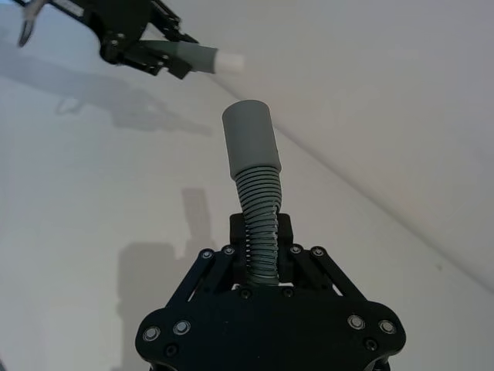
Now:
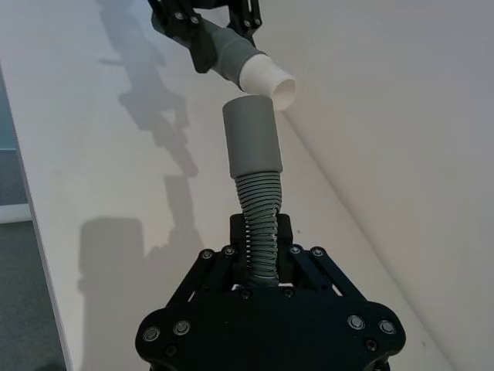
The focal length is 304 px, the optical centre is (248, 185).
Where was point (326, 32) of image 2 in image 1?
out of view
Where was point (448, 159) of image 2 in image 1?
[392, 84]
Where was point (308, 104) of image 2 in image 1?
[242, 77]
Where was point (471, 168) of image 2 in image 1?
[416, 86]
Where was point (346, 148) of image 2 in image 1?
[293, 108]
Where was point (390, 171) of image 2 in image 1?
[342, 117]
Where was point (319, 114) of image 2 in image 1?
[256, 82]
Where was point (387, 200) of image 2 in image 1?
[350, 146]
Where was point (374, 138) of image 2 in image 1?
[316, 88]
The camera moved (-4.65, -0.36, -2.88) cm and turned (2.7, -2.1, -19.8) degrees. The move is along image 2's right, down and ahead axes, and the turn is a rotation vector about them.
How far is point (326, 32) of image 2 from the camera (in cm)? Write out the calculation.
Match in image 1: out of view, so can't triangulate
Depth by eye ≈ 55.0 cm
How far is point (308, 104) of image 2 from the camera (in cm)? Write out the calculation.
Match in image 1: (242, 77)
Lens distortion: small
With the camera's turn undone = (242, 77) rotated by (-2.7, 2.1, 19.8) degrees = (287, 99)
Parallax in x = 287 - 308 = -21 px
Pixels from centre = 287 - 248 = 39 px
Depth = (focal length · move right - pixels from centre · move ahead) / parallax = (304 · (-4.65) - 39 · (-2.88)) / (-21) = (-1413.6 - (-112.32)) / (-21) = -1301.28 / (-21) = 62.0 cm
